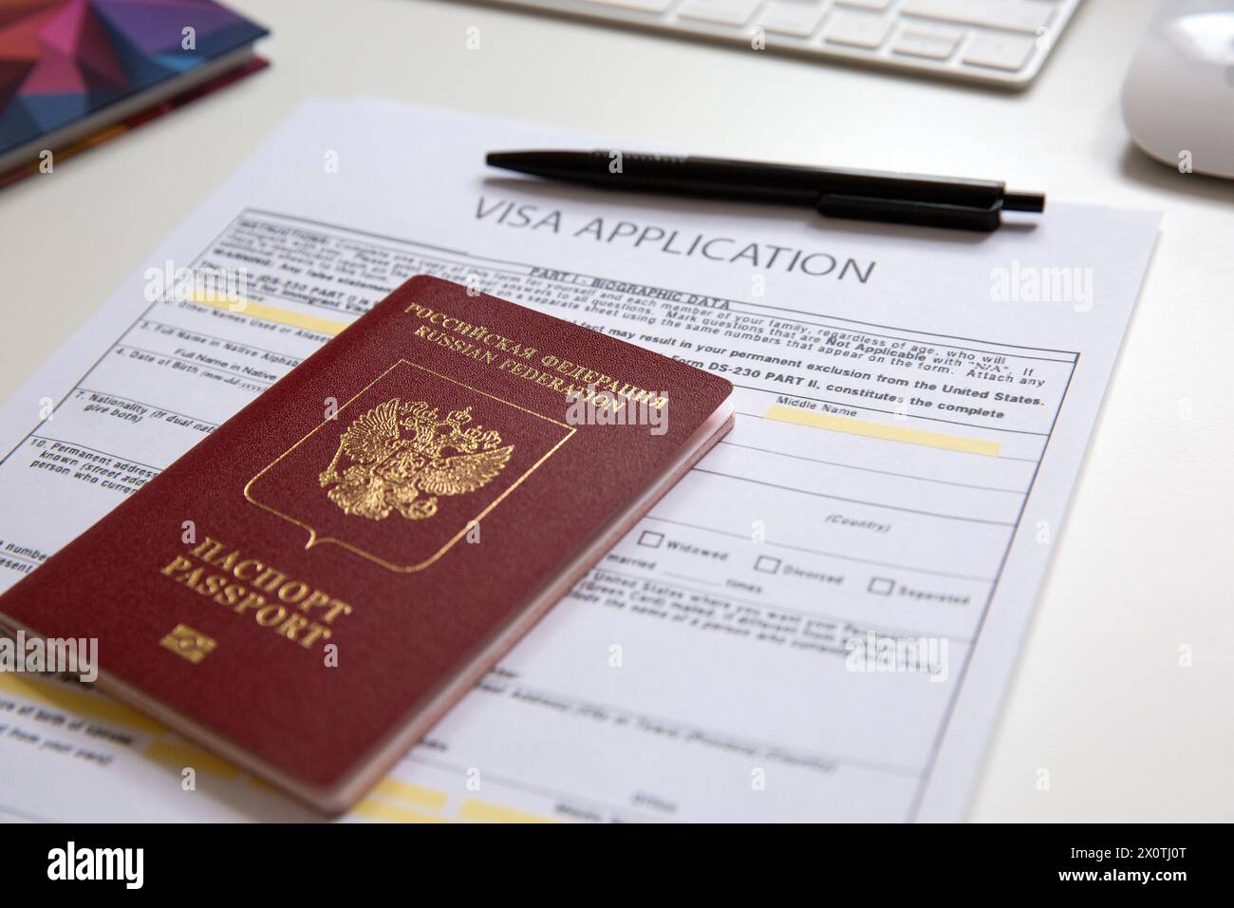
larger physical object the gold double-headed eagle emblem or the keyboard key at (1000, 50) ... The gold double-headed eagle emblem
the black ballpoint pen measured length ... 5 inches
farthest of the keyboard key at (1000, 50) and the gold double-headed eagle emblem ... The keyboard key
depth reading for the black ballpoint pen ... 17 inches
